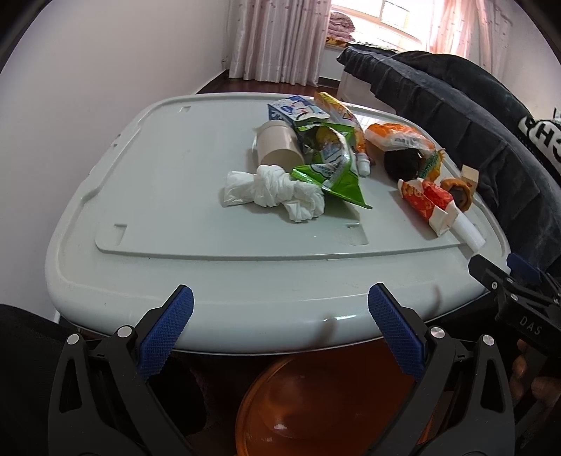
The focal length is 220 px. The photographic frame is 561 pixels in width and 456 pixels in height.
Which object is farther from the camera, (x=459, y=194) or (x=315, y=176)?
(x=459, y=194)

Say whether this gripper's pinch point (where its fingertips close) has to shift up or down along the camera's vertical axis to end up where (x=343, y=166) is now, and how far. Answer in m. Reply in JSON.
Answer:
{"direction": "up", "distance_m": 0.089}

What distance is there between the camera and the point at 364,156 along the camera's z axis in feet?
0.86

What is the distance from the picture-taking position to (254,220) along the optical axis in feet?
0.63

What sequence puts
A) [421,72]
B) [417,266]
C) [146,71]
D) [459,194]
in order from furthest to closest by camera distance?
[146,71]
[421,72]
[459,194]
[417,266]

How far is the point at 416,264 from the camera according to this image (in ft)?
0.60

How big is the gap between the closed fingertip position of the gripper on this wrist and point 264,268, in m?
0.04

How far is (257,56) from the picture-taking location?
1.46 metres

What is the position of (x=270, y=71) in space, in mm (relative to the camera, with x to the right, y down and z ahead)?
(-111, -1406, 1567)

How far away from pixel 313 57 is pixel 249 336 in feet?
6.96

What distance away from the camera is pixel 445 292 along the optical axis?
16.1 cm

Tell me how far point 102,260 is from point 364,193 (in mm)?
284

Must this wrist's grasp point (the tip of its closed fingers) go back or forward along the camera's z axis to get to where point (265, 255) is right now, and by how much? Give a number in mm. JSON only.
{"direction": "forward", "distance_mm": 39}

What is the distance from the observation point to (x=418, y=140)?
0.742 feet

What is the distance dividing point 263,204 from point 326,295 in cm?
9.6

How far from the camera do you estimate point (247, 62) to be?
1500 millimetres

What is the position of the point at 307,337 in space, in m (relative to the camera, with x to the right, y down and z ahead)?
(0.017, 0.076, 0.135)

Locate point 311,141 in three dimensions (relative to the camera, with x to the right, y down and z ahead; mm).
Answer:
(33, -97, 228)

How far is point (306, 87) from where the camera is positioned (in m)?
1.70

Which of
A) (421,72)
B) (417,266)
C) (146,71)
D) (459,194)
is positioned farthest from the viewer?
(146,71)

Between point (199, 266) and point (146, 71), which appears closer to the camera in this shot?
point (199, 266)

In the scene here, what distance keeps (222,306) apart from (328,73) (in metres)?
2.24

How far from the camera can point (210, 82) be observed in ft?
4.33

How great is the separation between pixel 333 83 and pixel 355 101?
98.1cm

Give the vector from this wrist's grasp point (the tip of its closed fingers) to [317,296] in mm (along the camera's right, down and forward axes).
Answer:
(26, 17, 24)

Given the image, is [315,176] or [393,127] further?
[393,127]

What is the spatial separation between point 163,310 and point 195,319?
2.09 inches
